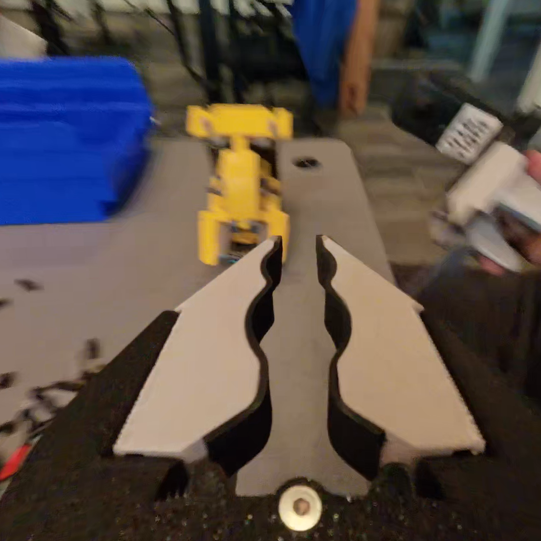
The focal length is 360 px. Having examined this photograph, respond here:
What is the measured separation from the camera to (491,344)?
0.385 metres

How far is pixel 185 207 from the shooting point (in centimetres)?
40.1

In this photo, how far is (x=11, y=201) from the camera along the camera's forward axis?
1.190 ft

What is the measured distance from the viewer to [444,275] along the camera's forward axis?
0.192m

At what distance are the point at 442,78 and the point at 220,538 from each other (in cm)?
32.4

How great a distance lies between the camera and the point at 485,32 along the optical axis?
10.070 feet

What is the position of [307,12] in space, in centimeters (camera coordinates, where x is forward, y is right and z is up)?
(162.7, 17.4, 114.3)

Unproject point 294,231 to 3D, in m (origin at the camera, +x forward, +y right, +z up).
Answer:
(0.363, 0.027, 0.038)

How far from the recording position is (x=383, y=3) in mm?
4250

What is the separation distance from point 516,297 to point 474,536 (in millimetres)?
452

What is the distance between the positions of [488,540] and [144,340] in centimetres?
7.5

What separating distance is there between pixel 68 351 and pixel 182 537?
9.84 inches

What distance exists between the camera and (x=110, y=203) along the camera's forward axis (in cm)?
39.1

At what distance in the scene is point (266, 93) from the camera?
2.086 meters

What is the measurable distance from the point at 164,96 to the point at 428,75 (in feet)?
10.329

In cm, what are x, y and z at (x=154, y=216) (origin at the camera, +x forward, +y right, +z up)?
(38.9, -11.7, 5.5)

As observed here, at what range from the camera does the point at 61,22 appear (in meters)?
4.705

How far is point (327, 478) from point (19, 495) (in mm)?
168
